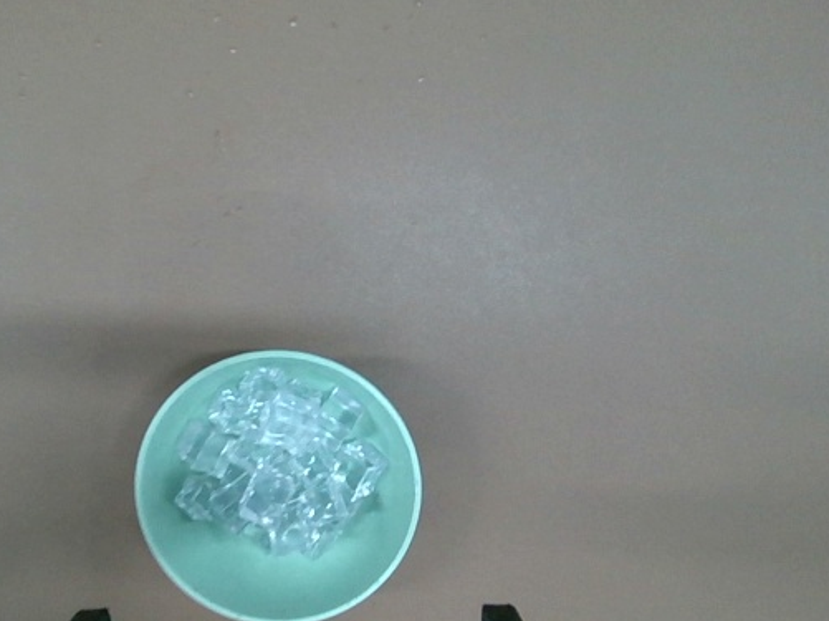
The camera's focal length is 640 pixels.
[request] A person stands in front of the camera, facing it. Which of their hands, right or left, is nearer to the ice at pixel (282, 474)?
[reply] right
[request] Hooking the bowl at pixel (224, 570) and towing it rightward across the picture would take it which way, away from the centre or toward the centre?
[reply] toward the centre
